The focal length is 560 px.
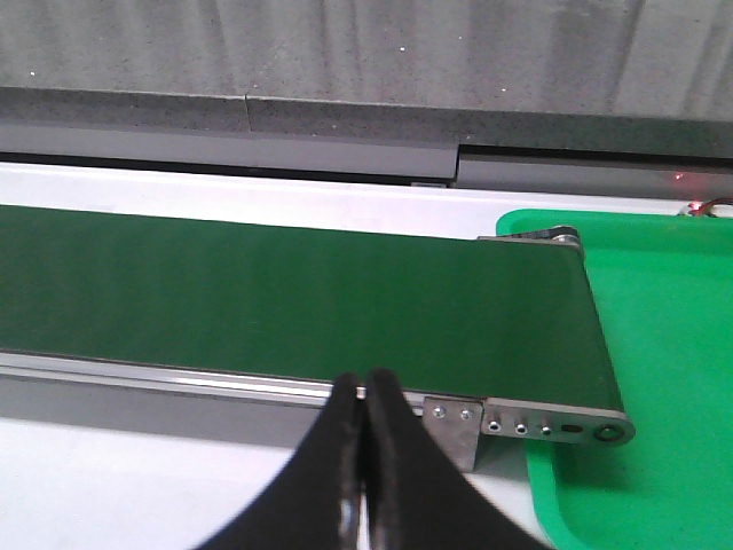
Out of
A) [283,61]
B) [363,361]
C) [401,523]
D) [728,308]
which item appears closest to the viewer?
[401,523]

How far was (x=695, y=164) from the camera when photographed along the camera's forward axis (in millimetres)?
580

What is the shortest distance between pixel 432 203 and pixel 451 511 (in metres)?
0.544

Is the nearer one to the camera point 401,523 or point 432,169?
point 401,523

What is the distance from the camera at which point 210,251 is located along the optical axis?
1.400 feet

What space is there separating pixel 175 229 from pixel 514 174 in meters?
0.358

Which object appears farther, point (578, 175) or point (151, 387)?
point (578, 175)

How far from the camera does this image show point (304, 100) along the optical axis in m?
0.571

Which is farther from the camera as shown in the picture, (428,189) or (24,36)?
(24,36)

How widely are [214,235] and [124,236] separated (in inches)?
2.75

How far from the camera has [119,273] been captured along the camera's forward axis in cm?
40.8

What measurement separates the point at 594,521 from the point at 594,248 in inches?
10.55

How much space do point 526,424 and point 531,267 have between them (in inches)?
5.12

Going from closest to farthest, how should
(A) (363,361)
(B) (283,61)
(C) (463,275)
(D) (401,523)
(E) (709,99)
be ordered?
(D) (401,523) < (A) (363,361) < (C) (463,275) < (E) (709,99) < (B) (283,61)

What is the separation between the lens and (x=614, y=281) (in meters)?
0.497

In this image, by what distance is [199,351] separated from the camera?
1.146 feet

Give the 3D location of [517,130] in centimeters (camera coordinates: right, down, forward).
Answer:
(15.4, -13.1, 56.4)

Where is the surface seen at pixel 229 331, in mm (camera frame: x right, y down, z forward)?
(-85, 45, 362)

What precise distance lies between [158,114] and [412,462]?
23.17 inches

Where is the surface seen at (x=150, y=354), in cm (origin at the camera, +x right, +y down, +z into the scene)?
(-13.0, 5.7, 34.8)

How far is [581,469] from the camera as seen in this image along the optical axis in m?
0.357

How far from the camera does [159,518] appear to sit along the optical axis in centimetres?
34.1

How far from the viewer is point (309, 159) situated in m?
0.621
